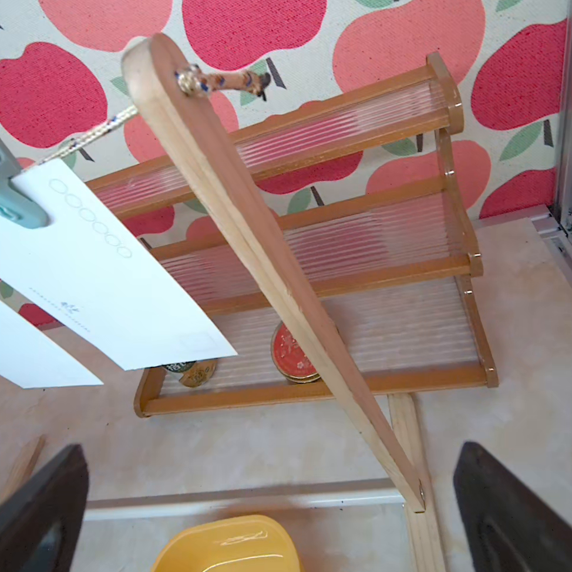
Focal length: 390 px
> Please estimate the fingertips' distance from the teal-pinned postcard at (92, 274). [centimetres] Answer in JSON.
{"result_cm": 14.9}
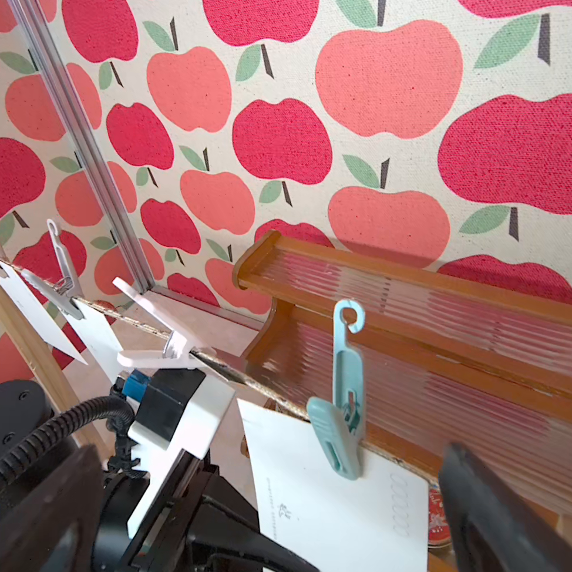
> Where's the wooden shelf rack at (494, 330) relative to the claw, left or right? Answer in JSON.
{"result": "right"}
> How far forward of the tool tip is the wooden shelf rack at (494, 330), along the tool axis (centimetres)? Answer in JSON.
{"result_cm": 26.2}
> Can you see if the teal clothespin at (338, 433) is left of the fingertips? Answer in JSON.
{"result": false}
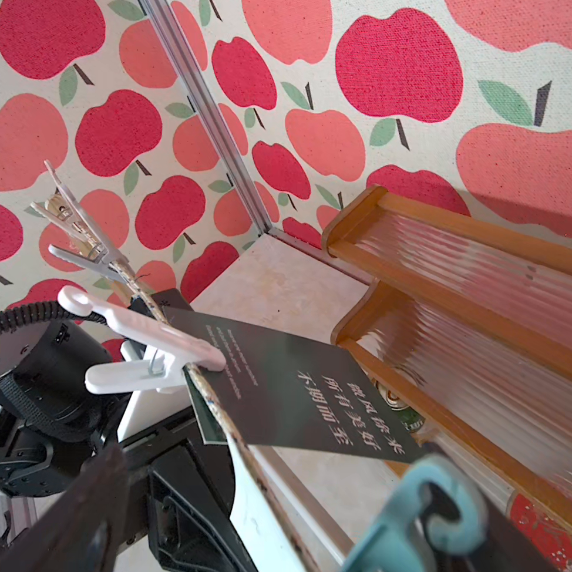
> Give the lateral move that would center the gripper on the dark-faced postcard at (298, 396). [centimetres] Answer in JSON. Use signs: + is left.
{"left_cm": -1.4}
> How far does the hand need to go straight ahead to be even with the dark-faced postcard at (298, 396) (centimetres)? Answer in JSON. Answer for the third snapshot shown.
{"result_cm": 7.9}
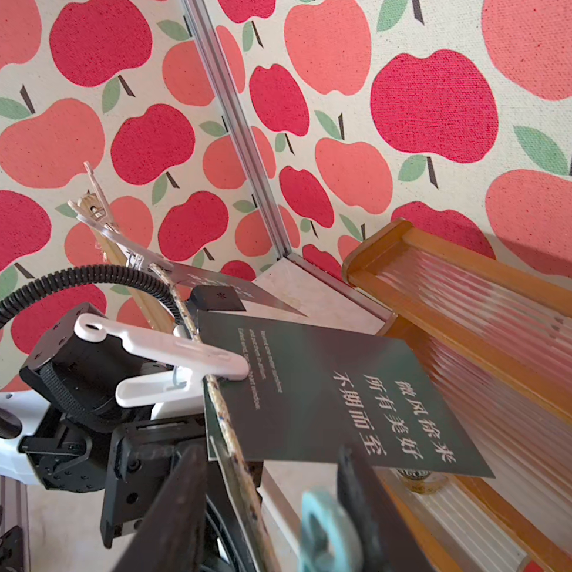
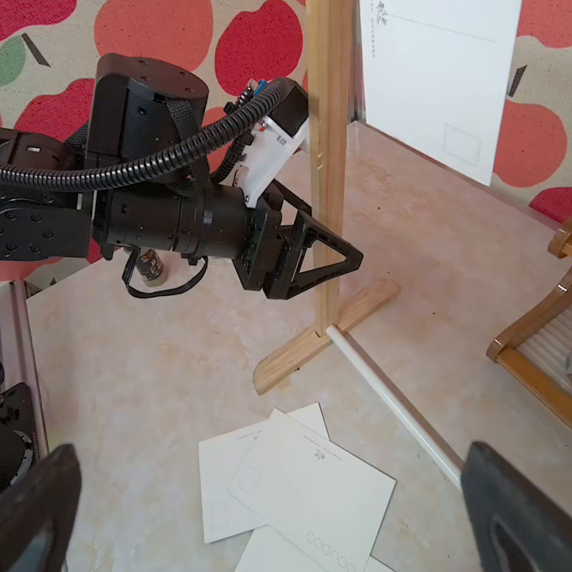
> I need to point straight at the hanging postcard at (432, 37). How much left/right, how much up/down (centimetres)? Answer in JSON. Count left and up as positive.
{"left_cm": -8.1, "up_cm": 8.5}
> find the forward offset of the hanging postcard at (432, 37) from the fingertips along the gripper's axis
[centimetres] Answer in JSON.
{"result_cm": 15.7}
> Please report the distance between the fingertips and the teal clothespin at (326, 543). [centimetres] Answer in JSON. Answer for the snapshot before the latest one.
{"result_cm": 2.2}
